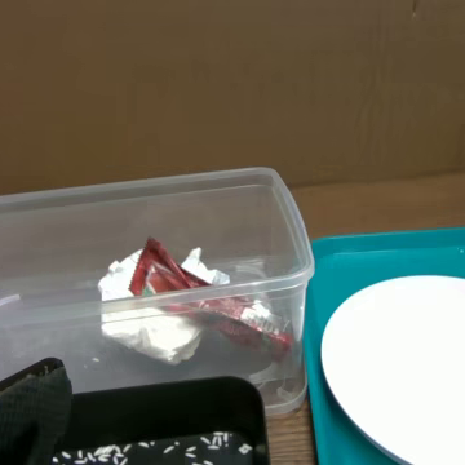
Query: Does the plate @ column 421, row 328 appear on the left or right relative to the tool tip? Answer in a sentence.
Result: In this image, the plate sits on the gripper's right.
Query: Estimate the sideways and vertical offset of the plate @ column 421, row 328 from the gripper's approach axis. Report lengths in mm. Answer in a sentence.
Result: The in-plane displacement from the gripper axis to the plate @ column 421, row 328 amounts to 120 millimeters right and 144 millimeters down.
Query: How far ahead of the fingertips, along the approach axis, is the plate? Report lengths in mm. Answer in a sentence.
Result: For the fingertips to be even with the plate, the arm must advance 197 millimeters.
